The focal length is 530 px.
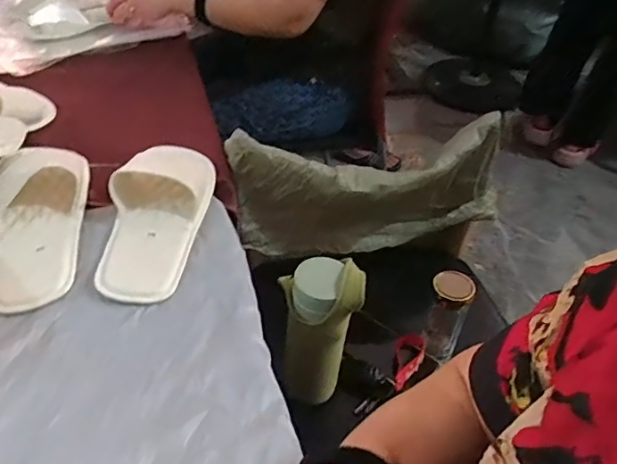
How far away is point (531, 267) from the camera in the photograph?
160.5 cm

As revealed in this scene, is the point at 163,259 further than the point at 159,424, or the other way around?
the point at 163,259

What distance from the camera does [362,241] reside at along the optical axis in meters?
0.888

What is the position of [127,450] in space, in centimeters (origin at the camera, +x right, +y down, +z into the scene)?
(-14.8, 17.9, 43.4)

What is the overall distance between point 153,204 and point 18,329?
20.7 cm

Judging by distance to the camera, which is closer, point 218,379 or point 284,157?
point 218,379

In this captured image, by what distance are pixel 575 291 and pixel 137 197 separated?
509mm

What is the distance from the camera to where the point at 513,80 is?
99.25 inches

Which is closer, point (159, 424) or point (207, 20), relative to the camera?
point (159, 424)

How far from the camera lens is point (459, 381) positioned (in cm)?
37.8

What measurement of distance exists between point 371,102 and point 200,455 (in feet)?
3.124

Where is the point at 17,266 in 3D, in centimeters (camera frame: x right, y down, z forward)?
(-31.3, 3.7, 56.8)

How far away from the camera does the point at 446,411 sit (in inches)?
14.11

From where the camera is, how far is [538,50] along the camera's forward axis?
8.260 ft

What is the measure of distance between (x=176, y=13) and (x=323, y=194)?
0.595 meters

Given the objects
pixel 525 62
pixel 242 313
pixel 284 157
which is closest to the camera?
pixel 242 313

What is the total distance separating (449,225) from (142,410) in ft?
1.924

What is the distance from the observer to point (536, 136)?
1.901 metres

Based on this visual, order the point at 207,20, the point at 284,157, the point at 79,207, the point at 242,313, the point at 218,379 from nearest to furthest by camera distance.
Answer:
the point at 218,379, the point at 242,313, the point at 79,207, the point at 284,157, the point at 207,20

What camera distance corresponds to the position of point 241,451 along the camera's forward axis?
43.8 cm

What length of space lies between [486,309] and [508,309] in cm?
59.0

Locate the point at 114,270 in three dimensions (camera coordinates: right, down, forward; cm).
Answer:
(-20.7, 4.1, 56.4)

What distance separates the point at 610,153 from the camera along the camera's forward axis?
6.134 ft
